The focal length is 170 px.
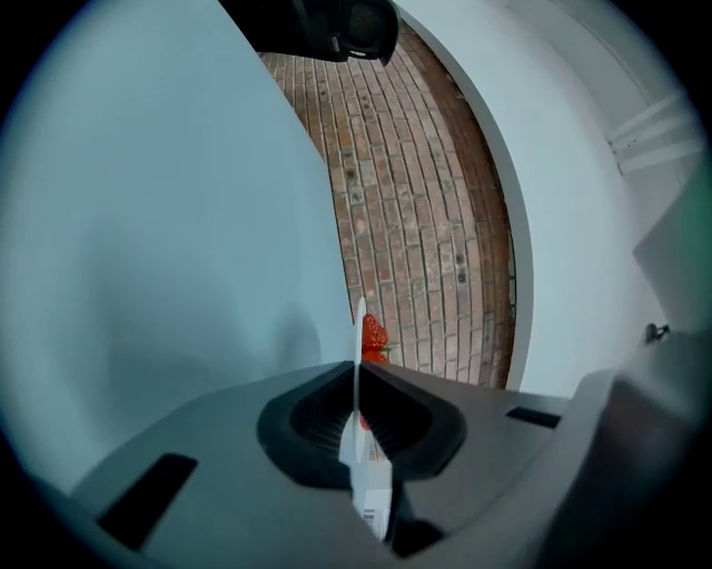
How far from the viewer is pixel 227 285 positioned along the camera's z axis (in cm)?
12.4

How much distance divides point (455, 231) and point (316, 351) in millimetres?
571

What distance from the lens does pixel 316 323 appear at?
0.300m

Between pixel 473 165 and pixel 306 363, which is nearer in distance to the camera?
pixel 306 363

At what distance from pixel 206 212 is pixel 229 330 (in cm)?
10.0

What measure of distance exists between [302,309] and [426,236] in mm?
477

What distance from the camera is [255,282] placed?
0.526 ft

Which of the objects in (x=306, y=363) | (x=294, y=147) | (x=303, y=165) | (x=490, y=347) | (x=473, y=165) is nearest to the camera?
(x=306, y=363)

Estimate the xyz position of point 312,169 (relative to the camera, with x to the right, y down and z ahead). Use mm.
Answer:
(-113, -285, 373)

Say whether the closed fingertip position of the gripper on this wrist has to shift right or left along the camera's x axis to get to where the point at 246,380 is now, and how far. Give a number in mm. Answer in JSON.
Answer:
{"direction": "left", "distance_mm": 107}

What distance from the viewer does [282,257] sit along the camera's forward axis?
0.714 feet

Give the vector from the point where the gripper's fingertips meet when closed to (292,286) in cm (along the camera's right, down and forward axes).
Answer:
(-10.2, -4.6, 12.6)

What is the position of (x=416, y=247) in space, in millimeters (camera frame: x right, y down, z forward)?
(205, -116, 549)

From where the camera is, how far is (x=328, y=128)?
518 millimetres

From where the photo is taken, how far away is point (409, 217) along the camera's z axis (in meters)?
0.540

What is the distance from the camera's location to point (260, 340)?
15.4 centimetres

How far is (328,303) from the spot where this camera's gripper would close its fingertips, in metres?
0.281

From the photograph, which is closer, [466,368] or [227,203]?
[227,203]

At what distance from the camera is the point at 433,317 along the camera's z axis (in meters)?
0.569

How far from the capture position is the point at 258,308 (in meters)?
0.160

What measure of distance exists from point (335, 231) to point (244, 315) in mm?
446

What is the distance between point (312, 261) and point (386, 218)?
34.4cm

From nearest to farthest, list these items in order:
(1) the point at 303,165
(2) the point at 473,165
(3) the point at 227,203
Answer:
(3) the point at 227,203
(1) the point at 303,165
(2) the point at 473,165

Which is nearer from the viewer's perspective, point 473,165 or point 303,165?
point 303,165

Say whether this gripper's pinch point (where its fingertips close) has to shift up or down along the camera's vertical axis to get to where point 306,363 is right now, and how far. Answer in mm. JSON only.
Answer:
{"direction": "down", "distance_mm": 73}

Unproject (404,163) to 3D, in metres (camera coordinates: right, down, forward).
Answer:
(0.170, -0.419, 0.515)

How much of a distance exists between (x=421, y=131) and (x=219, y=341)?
31.70 inches
